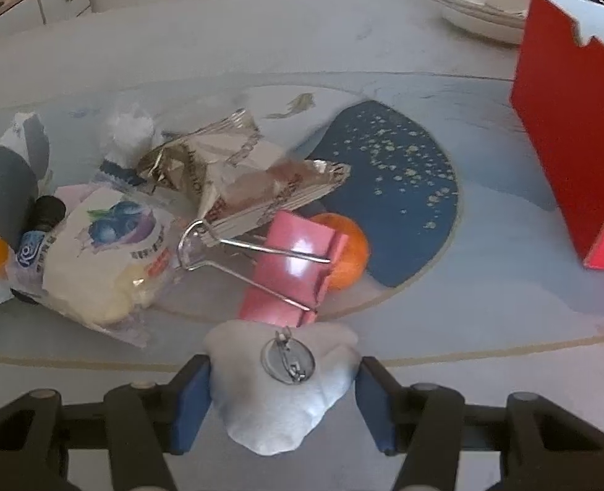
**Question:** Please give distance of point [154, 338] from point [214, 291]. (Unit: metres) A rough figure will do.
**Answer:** 0.04

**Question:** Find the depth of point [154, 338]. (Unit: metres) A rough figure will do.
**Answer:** 0.21

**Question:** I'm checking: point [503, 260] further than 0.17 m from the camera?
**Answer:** yes

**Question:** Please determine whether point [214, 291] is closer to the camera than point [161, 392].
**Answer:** no

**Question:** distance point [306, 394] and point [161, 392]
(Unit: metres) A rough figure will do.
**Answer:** 0.04

